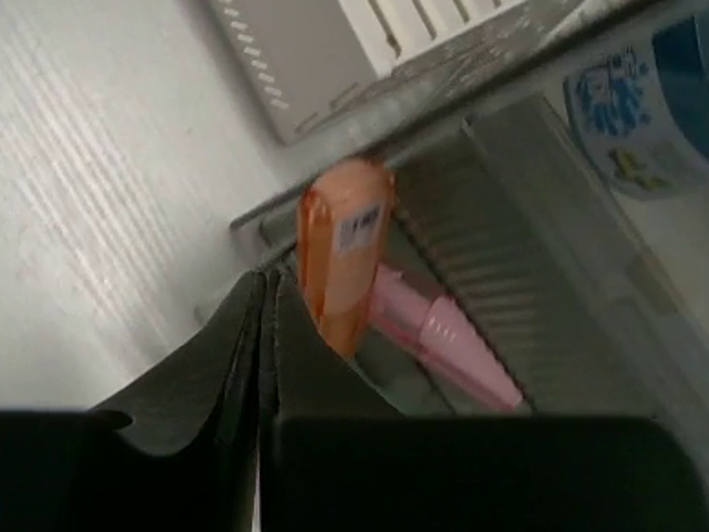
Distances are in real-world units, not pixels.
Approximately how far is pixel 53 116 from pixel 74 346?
0.300 feet

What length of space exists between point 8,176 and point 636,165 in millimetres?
225

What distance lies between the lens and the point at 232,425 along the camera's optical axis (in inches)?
2.95

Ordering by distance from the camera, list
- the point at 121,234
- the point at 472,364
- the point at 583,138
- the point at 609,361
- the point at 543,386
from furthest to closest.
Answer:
the point at 121,234
the point at 472,364
the point at 583,138
the point at 543,386
the point at 609,361

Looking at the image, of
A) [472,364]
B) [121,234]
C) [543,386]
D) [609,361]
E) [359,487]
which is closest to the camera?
[359,487]

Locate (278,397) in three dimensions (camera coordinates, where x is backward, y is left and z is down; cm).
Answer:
(-8.5, 0.9, 1.5)

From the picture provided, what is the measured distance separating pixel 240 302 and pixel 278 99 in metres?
0.190

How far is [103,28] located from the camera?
0.286 m

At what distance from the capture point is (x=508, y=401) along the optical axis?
0.863 feet

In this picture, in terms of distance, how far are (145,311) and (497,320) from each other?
0.143m

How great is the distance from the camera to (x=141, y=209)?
285 mm

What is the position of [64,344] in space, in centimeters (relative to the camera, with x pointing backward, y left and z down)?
(-26.8, 11.1, 3.0)

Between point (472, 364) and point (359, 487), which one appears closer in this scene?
point (359, 487)

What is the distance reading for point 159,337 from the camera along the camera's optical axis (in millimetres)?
284

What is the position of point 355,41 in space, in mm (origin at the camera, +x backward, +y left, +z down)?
(-237, 0, -76)

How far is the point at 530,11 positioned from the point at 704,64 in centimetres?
9.0

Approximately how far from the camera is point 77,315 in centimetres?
27.1

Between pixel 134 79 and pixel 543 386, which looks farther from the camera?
pixel 134 79

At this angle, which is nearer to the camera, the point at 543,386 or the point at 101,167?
the point at 543,386

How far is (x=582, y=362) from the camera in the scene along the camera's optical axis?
0.193 metres

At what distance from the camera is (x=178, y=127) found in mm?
296

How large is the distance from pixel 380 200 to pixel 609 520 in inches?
6.31

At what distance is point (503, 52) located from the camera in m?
0.263
